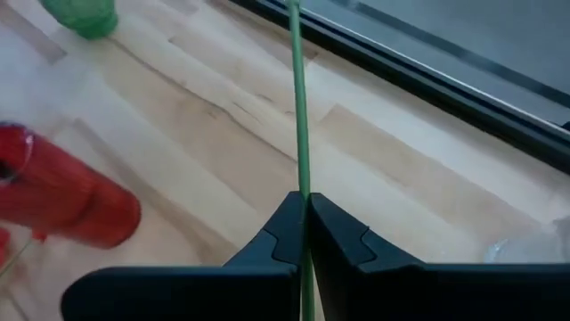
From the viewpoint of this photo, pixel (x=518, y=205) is 8.8 inches away.
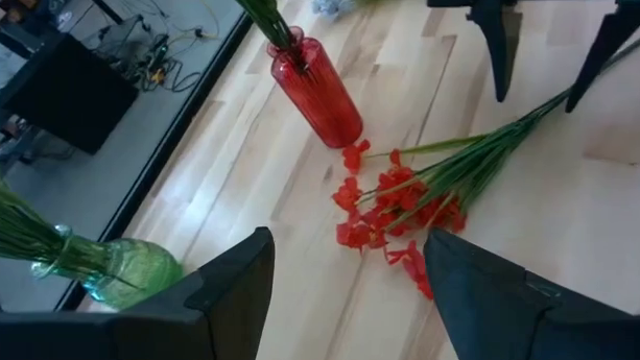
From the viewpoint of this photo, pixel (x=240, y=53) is 22.1 inches away.
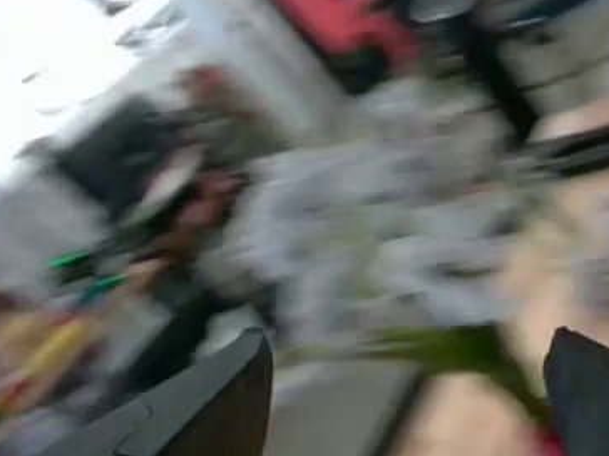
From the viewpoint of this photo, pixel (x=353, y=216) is 8.0 inches away.
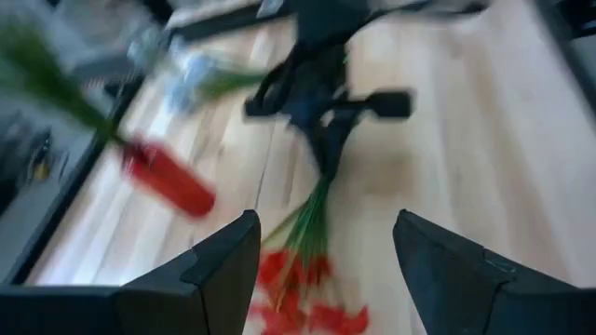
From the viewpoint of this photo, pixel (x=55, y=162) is 85.1 inches away.
